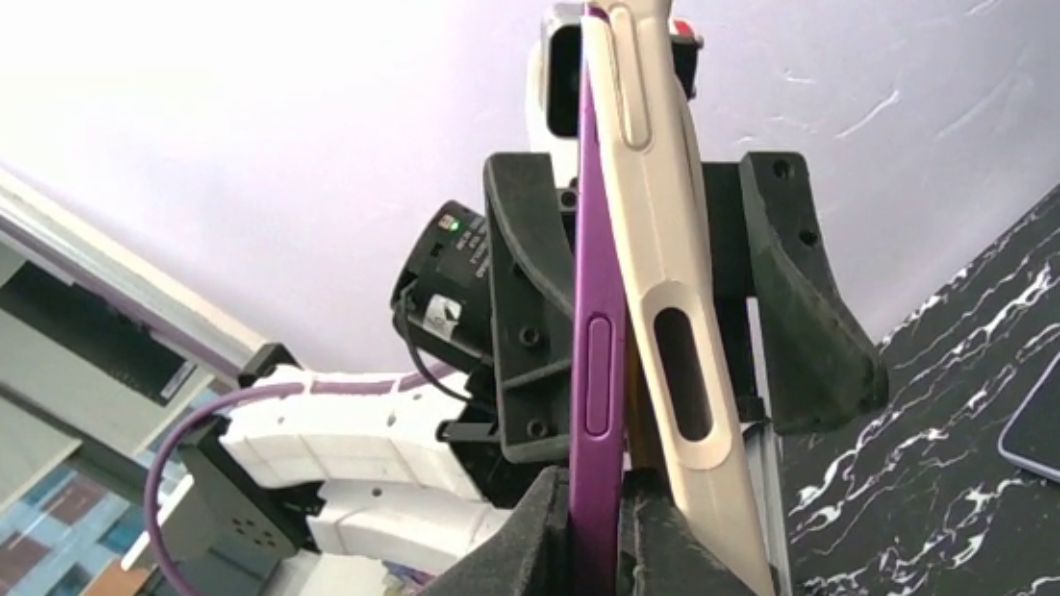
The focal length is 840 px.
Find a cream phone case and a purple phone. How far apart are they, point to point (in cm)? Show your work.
Cream phone case: pixel (643, 118), depth ≈ 11.2 cm
Purple phone: pixel (597, 281), depth ≈ 11.6 cm
Offset in the image plane ≈ 2.3 cm
Depth offset = 11.6 − 11.2 = 0.4 cm
Straight-line distance = √(offset in the image plane² + depth offset²) = √(2.3² + 0.4²) = 2.3 cm
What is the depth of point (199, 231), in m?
0.768
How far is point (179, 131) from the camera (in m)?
0.719
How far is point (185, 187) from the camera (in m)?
0.746
